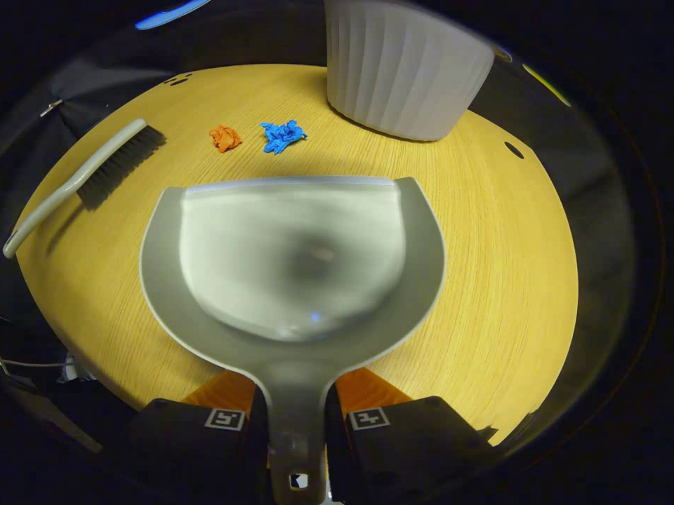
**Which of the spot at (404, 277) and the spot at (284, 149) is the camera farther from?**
the spot at (284, 149)

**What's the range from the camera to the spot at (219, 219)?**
about 16 cm

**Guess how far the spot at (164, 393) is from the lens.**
about 11 cm

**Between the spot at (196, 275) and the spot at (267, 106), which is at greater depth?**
the spot at (267, 106)

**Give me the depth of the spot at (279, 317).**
about 15 cm

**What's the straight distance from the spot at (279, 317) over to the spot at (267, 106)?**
about 31 cm

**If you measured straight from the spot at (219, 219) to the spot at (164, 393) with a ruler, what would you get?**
about 18 cm

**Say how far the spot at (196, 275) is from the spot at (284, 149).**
about 17 cm

